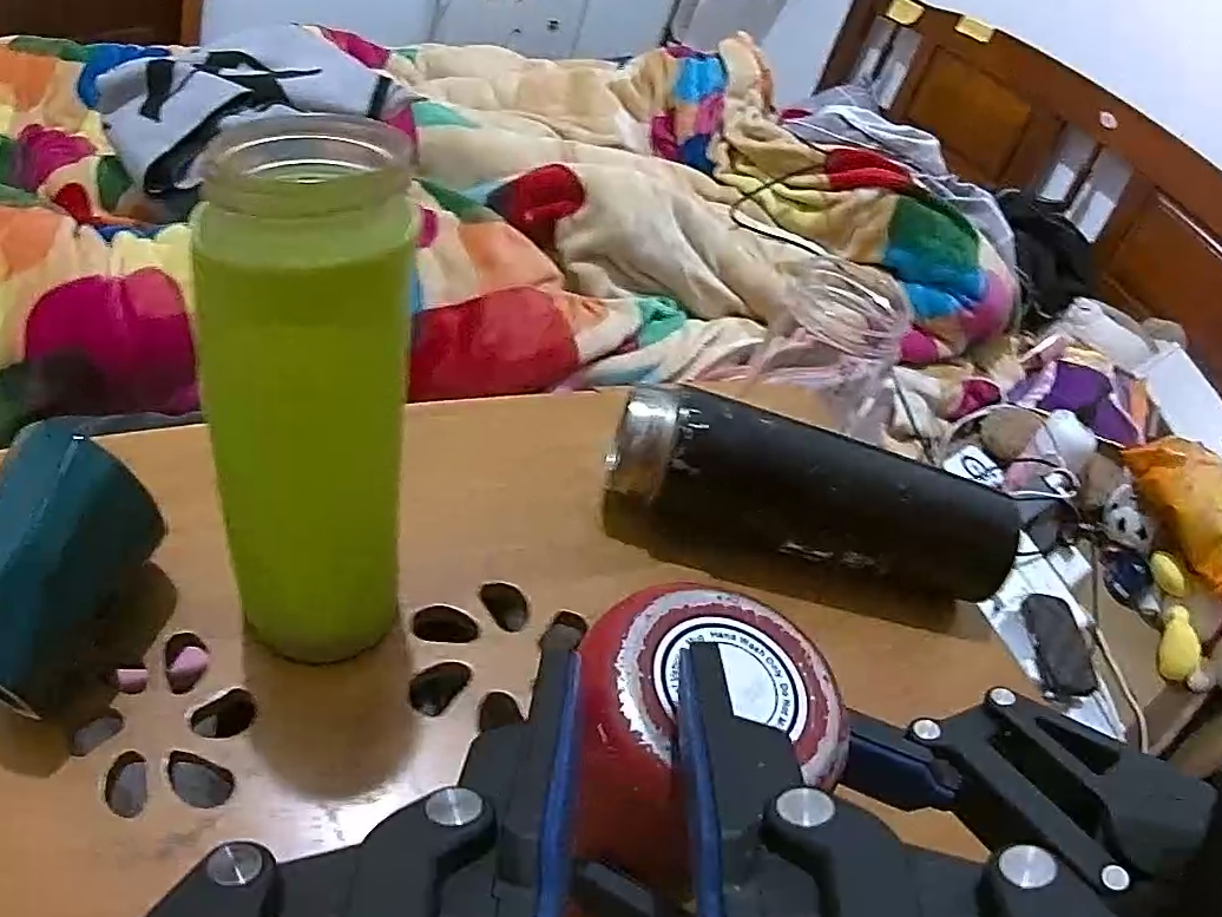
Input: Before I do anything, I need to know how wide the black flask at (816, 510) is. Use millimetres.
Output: 60 millimetres
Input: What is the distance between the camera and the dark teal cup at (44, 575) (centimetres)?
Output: 17.5 centimetres
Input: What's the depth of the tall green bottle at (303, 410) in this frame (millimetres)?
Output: 172 millimetres
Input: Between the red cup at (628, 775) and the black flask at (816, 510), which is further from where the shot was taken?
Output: the black flask
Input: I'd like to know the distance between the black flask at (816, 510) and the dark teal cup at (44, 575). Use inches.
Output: 12.3 inches
